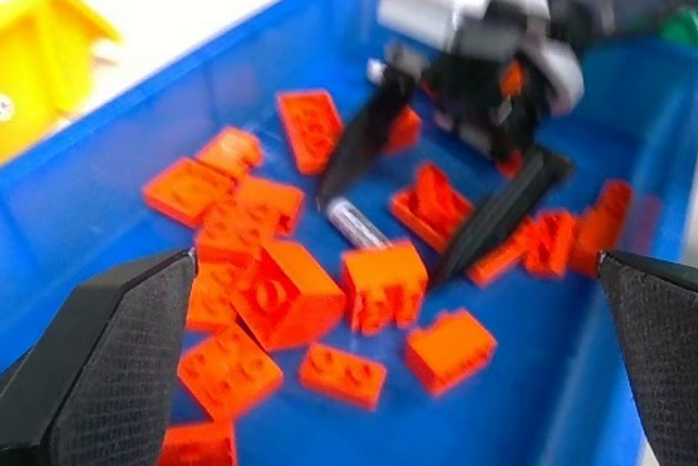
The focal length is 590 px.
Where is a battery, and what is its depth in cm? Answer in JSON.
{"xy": [349, 221], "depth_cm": 27.3}
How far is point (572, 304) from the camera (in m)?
0.260
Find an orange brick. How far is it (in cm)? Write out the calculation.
Location: (346, 377)
Opposite edges: (303, 362), (382, 389)
Apparent span = √((382 − 303)² + (389 − 362)²) = 83 px
True span ≈ 3.1 cm
Distance = focal length × true span / apparent span = 590 × 3.1 / 83 = 22.0 cm
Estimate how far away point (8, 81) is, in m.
0.290
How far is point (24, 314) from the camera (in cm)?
23.6
